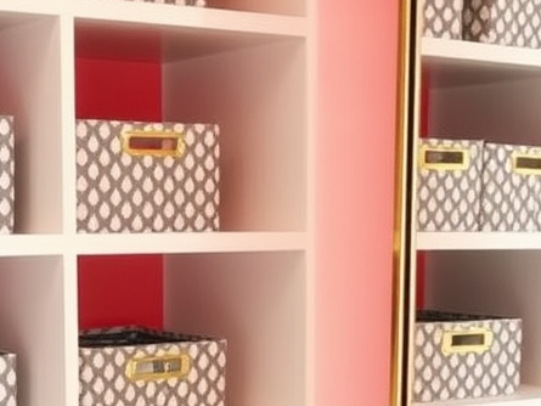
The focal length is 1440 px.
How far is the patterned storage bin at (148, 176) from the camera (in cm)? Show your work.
Edge pixels: (75, 176), (221, 176)
Actual span ≈ 25.3 cm
Span in the image = 221 - 75 = 146 px
Distance from the camera = focal length · actual span / span in the image = 1440 · 25.3 / 146 = 249.5 cm
